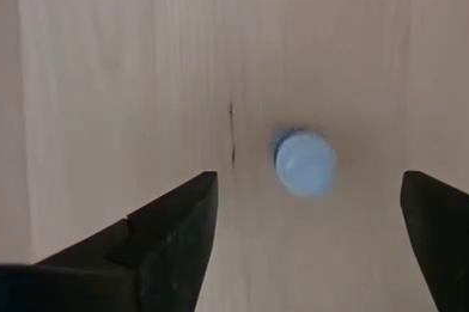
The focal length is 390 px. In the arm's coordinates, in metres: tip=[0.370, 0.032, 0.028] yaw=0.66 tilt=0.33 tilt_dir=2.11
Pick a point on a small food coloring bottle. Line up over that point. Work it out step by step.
Small food coloring bottle: pixel (308, 163)
Spot straight below the gripper: (314, 186)
Error right in the picture ~ -0.002 m
Error up in the picture ~ 0.007 m
Picture right, in the arm's axes = (cos(yaw), sin(yaw)) = (cos(0.66), sin(0.66)) = (0.790, 0.613)
Picture up, in the arm's axes = (-sin(yaw), cos(yaw)) = (-0.613, 0.790)
Move = error right * picture right + error up * picture up = -0.002 * (0.790, 0.613) + 0.007 * (-0.613, 0.790) = (-0.006, 0.004) m
Target = tip + move = (0.370, 0.032) + (-0.006, 0.004) = (0.364, 0.036) m
Distance to move = sqrt((-0.006)**2 + 0.004**2) = 0.007 m
Lined up before moving (within 0.02 m)? 0.007 < 0.02, so yes
